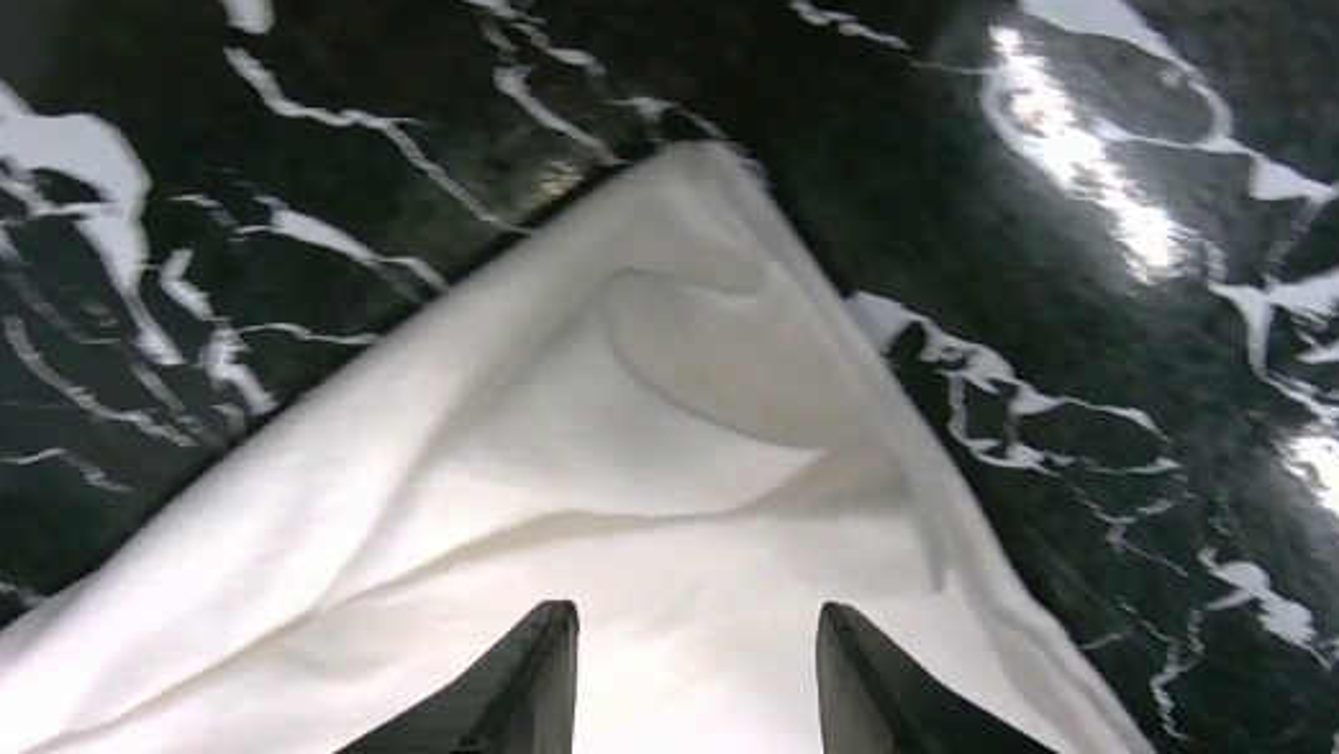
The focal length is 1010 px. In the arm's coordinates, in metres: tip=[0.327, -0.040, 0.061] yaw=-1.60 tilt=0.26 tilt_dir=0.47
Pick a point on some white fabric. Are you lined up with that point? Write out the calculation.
White fabric: at (647, 424)
Going straight down, the gripper lands at: (721, 482)
Error right in the image: about -0.013 m
Error up in the image: about 0.012 m
Image right, in the arm's axes = (cos(yaw), sin(yaw)) = (cos(-1.60), sin(-1.60)) = (-0.029, -1.000)
Image up, in the arm's axes = (-sin(yaw), cos(yaw)) = (1.000, -0.029)
Move = error right * image right + error up * image up = -0.013 * (-0.029, -1.000) + 0.012 * (1.000, -0.029) = (0.012, 0.013) m
Target = tip + move = (0.327, -0.040) + (0.012, 0.013) = (0.339, -0.027) m
Length of the move = sqrt(0.012^2 + 0.013^2) = 0.018 m
Lined up (within 0.02 m)? 0.018 < 0.02, so yes
